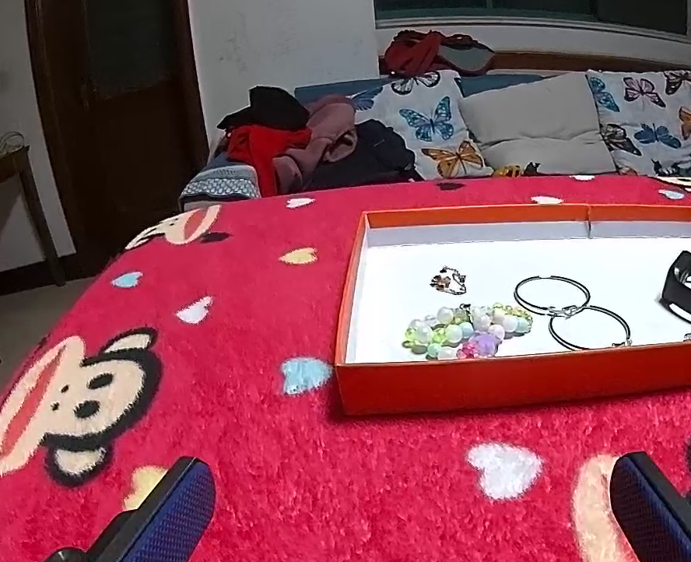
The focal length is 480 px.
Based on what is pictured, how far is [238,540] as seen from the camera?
0.168m

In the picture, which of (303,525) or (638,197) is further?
(638,197)

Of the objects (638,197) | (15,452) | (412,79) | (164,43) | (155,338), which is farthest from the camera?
(164,43)

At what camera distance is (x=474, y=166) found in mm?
1674

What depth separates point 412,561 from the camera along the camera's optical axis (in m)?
0.150

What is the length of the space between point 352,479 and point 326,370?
7.9cm

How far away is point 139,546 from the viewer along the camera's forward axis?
0.071 m

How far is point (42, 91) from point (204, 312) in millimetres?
2303

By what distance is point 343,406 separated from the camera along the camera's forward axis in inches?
8.74

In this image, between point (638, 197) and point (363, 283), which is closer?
point (363, 283)

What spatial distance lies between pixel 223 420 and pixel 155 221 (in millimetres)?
2364

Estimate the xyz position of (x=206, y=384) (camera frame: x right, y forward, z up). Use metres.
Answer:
(-0.081, 0.263, -0.057)

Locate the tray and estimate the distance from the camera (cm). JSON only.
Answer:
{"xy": [566, 377], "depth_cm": 19.9}

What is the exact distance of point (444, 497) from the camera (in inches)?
6.82

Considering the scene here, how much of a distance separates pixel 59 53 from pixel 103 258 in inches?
44.12

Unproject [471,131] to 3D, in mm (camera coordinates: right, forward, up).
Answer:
(477, 1761, 591)

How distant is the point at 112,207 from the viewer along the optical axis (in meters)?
2.329

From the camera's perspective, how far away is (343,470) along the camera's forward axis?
0.195m
